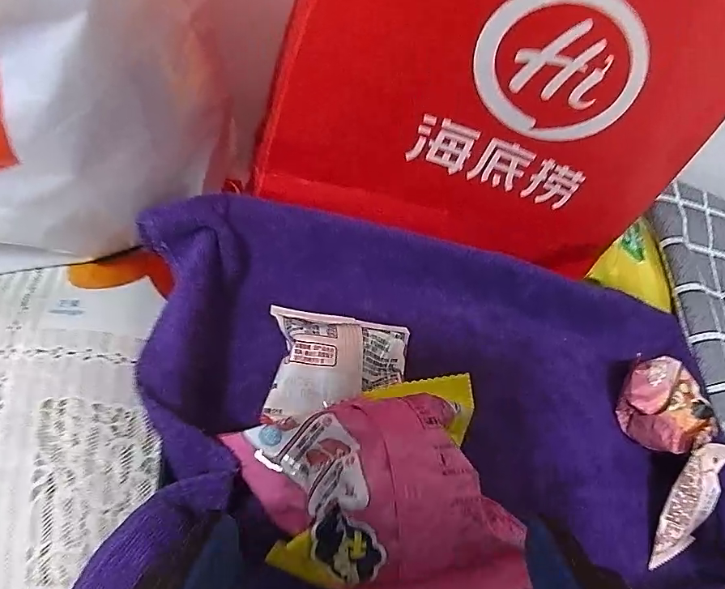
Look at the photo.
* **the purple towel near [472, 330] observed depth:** 278 millimetres
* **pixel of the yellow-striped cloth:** Not in view
